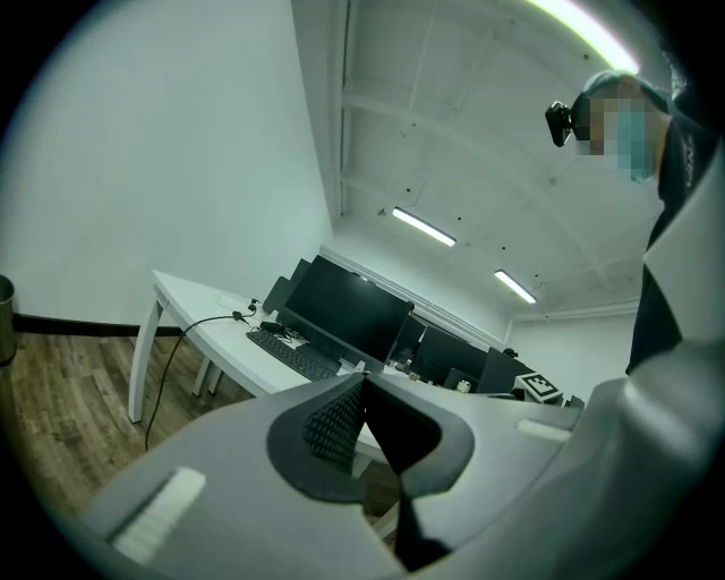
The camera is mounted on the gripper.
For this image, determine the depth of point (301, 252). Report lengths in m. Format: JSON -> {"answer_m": 2.918}
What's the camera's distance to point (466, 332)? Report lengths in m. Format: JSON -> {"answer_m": 3.494}
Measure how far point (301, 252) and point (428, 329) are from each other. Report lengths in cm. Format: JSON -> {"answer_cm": 250.3}
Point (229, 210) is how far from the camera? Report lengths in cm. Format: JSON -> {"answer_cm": 121.2}
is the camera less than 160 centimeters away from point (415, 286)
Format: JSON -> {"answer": false}
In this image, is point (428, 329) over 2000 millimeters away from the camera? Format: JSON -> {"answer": false}
